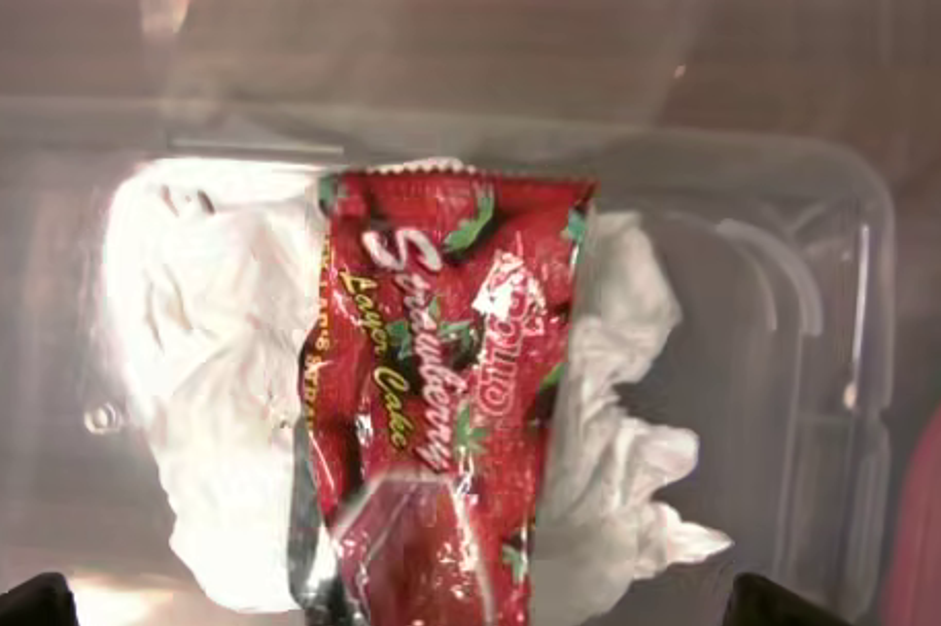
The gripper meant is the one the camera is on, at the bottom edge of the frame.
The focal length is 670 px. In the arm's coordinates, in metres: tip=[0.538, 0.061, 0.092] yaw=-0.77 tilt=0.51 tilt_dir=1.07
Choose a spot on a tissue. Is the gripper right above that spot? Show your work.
Tissue: at (208, 349)
Going straight down, the gripper lands at: (432, 539)
Offset right in the picture ≈ -0.064 m
Offset up in the picture ≈ 0.041 m
Picture right, in the arm's axes = (cos(yaw), sin(yaw)) = (cos(-0.77), sin(-0.77)) = (0.718, -0.696)
Picture up, in the arm's axes = (-sin(yaw), cos(yaw)) = (0.696, 0.718)
Move = offset right * picture right + offset up * picture up = -0.064 * (0.718, -0.696) + 0.041 * (0.696, 0.718) = (-0.017, 0.074) m
Goal = tip + move = (0.538, 0.061) + (-0.017, 0.074) = (0.521, 0.135) m
Distance to move = sqrt((-0.017)^2 + 0.074^2) = 0.076 m
Lined up (within 0.02 m)? 0.076 >= 0.02, so no
